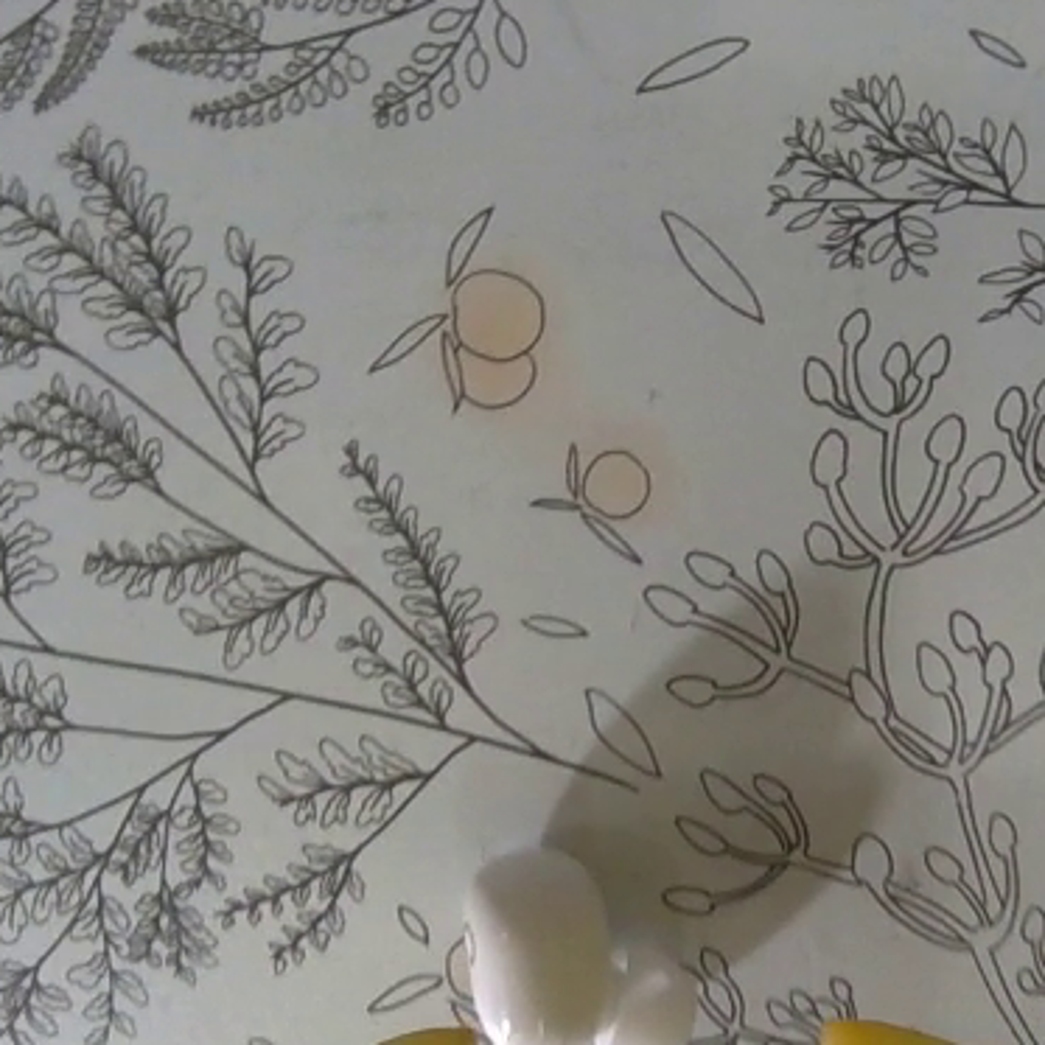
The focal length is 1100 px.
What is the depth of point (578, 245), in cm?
10.7
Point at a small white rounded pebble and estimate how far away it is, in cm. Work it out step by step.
Pixel: (539, 937)
Endpoints: (472, 961), (609, 950)
Size in pixels = √((609 − 472)² + (961 − 950)²) = 137 px
Real size ≈ 1.5 cm
Depth = focal length × real size ÷ size in pixels = 1100 × 1.5 ÷ 137 = 12.0 cm
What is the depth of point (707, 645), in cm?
11.3
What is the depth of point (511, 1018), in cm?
11.5
